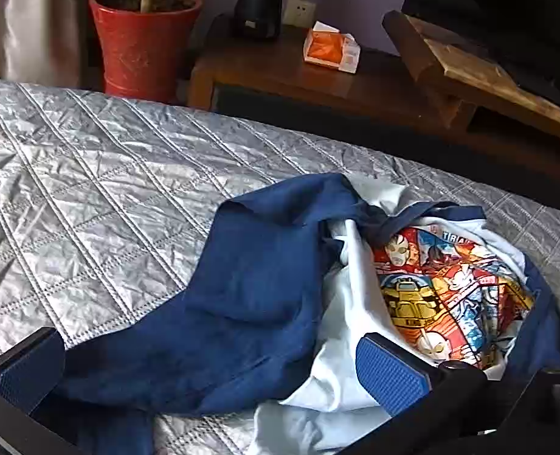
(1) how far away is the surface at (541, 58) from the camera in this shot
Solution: Roughly 1000 millimeters.
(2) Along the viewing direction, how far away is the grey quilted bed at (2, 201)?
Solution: Roughly 363 millimeters.
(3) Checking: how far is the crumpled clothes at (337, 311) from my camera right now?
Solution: Roughly 362 millimeters.
